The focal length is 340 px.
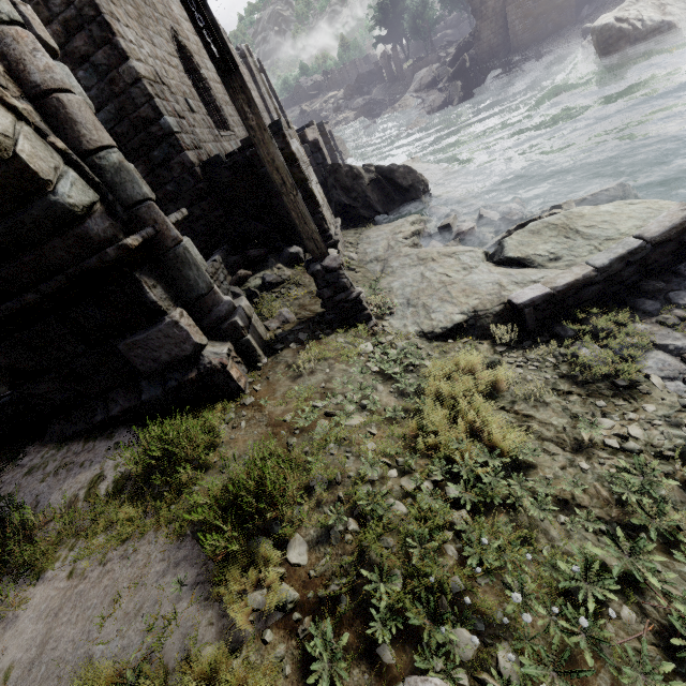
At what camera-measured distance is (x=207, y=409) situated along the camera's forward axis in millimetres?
4660

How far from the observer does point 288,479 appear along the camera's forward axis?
11.0 feet

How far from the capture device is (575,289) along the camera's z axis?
16.6ft

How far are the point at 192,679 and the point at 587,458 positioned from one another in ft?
12.3

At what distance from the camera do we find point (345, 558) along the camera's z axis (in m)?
2.72

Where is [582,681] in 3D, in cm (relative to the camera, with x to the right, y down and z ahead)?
(142, 200, 203)

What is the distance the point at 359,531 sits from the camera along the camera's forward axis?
9.85ft

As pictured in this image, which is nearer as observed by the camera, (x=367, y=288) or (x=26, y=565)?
(x=26, y=565)

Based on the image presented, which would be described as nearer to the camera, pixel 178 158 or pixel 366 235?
pixel 178 158

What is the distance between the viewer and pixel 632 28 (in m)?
16.8

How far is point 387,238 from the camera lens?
33.8 ft

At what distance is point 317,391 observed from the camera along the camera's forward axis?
4.65m

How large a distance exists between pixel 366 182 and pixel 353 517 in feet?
39.2

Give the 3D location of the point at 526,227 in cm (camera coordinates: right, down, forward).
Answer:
(389, -244, 727)

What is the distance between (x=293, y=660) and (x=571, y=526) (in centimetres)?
238

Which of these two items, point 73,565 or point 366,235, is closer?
point 73,565

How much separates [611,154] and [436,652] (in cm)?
1653

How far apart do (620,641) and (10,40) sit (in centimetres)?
723

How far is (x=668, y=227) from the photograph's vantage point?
470 centimetres

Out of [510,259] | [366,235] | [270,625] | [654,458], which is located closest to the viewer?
[270,625]

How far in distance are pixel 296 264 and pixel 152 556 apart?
6.84 meters

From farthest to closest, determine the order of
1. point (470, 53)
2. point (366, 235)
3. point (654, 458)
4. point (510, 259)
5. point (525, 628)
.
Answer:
point (470, 53) > point (366, 235) > point (510, 259) > point (654, 458) > point (525, 628)

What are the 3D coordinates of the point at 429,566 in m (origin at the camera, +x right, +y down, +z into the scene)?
(0.67, 1.74, 2.67)
